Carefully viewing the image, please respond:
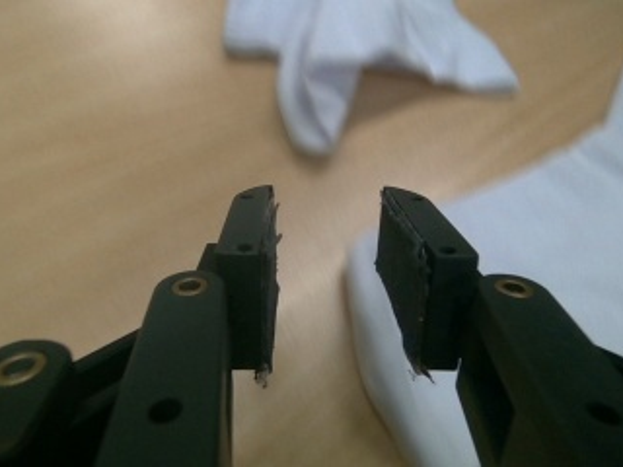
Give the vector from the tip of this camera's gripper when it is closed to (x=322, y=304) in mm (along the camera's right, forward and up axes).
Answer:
(-3, 39, -23)

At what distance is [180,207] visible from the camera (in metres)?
0.163

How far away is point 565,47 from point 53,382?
10.21 inches

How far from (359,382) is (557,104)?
161mm

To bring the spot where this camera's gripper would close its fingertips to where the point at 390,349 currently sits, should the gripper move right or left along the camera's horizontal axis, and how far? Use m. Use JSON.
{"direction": "right", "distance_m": 0.020}

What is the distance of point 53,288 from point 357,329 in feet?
0.353

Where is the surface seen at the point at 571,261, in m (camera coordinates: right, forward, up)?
(0.101, 0.166, -0.011)

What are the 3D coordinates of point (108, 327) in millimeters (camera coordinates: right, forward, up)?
(-69, 142, -32)

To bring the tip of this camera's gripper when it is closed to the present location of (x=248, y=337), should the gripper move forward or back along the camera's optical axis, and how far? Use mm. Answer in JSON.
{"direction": "back", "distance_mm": 30}

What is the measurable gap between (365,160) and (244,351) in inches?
4.58

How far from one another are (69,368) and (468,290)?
6.8 centimetres

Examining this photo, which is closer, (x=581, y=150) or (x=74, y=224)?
(x=74, y=224)

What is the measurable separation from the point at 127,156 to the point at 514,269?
0.160 m

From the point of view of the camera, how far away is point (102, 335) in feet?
0.460

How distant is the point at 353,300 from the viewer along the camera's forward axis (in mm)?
153

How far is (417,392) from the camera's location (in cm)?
14.1

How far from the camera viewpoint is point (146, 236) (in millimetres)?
157

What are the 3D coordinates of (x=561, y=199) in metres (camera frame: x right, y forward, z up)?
(0.104, 0.178, 0.014)

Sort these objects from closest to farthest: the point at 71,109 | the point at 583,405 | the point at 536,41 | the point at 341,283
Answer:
the point at 583,405
the point at 341,283
the point at 71,109
the point at 536,41

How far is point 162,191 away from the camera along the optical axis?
16.6 cm

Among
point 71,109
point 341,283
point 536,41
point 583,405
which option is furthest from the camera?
point 536,41

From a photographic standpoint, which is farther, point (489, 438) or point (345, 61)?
point (345, 61)

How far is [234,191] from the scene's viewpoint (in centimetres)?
16.8

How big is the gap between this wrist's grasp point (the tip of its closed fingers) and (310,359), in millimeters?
52

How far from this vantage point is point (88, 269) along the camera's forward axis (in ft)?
0.490

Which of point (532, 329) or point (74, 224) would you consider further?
point (74, 224)

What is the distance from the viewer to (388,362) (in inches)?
5.67
